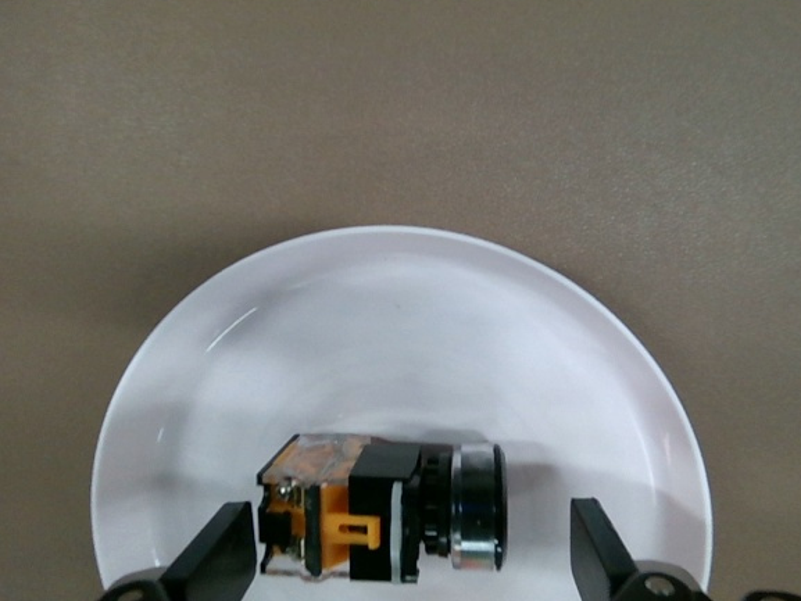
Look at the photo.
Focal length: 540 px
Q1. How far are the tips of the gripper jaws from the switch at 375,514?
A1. approx. 31 mm

